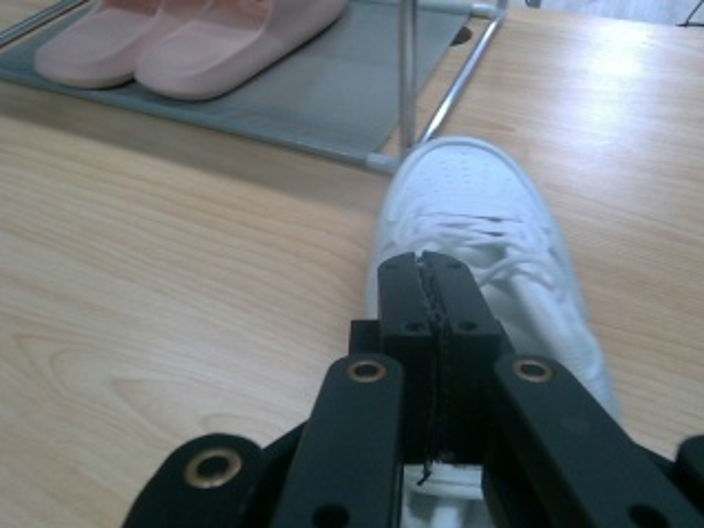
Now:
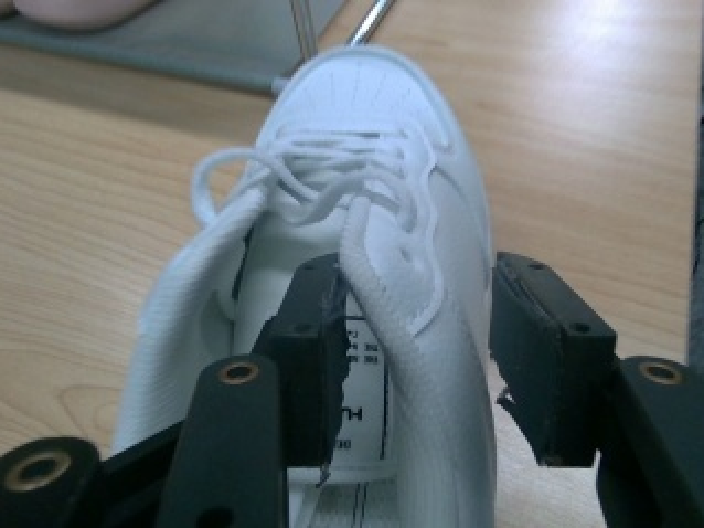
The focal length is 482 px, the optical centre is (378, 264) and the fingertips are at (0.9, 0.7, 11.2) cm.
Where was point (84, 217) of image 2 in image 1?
[208, 266]
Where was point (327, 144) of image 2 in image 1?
[462, 225]
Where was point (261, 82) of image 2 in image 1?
[357, 156]
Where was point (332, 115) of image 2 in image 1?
[456, 200]
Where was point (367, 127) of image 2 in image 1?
[490, 211]
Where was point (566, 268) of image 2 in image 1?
[633, 331]
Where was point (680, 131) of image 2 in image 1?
out of view
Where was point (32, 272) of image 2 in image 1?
[167, 313]
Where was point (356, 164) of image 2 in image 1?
[494, 245]
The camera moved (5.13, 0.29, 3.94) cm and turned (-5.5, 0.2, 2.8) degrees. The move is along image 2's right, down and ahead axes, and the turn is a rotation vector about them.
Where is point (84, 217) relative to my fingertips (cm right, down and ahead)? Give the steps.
Same point in image 1: (208, 266)
Lens distortion: small
With the camera's turn undone = (208, 266) rotated by (5.5, -0.2, -2.8) degrees = (205, 228)
Shift in x = 205 - 84 = 121 px
Pixels from centre = 205 - 378 = -173 px
Depth = (focal length * move right - pixels from centre * move ahead) / shift = (482 * 5.13 - (-173) * 3.94) / 121 = (2472.66 - (-681.62)) / 121 = 3154.28 / 121 = 26.1 cm
Right of the camera = (x - centre x) * depth / focal length = (84 - 378) * 26.1 / 482 = -15.9 cm
Down from the camera = (y - centre y) * depth / focal length = (217 - 264) * 26.1 / 482 = -2.5 cm
Offset = (right, down, depth) - fingertips = (-15.9, -2.5, 26.1) - (0.9, 0.7, 11.2) = (-16.8, -3.2, 14.9) cm
Is that point where the fingertips would close? no
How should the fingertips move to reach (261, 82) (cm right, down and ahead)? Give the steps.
Same point in image 1: (357, 156)
Lens distortion: small
With the camera's turn undone = (357, 156) rotated by (5.5, -0.2, -2.8) degrees = (348, 107)
Shift in x = 348 - 261 = 87 px
Pixels from centre = 348 - 378 = -30 px
Depth = (focal length * move right - pixels from centre * move ahead) / shift = (482 * 5.13 - (-30) * 3.94) / 87 = (2472.66 - (-118.2)) / 87 = 2590.86 / 87 = 29.8 cm
Right of the camera = (x - centre x) * depth / focal length = (261 - 378) * 29.8 / 482 = -7.2 cm
Down from the camera = (y - centre y) * depth / focal length = (82 - 264) * 29.8 / 482 = -11.3 cm
Offset = (right, down, depth) - fingertips = (-7.2, -11.3, 29.8) - (0.9, 0.7, 11.2) = (-8.1, -12.0, 18.6) cm
Is that point where the fingertips would close? no
